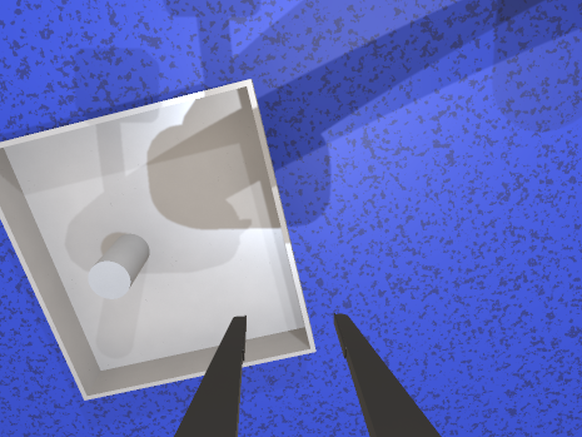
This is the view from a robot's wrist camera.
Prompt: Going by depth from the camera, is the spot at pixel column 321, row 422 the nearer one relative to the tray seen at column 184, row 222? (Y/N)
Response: N

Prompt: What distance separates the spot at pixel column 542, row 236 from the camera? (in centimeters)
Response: 34.3 centimeters

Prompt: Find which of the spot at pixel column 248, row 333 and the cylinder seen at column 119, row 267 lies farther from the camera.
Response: The spot at pixel column 248, row 333

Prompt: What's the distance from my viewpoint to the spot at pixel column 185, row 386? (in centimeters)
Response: 36.7 centimeters

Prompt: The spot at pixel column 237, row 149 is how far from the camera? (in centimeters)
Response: 30.0 centimeters

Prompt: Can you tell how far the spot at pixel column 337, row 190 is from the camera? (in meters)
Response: 0.319 meters

